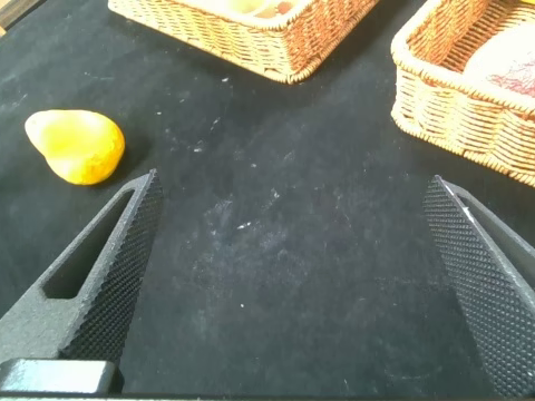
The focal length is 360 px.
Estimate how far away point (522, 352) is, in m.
0.074
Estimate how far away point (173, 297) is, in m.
0.281
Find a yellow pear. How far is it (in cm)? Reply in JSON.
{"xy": [76, 145], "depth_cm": 33.0}
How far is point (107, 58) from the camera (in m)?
0.484
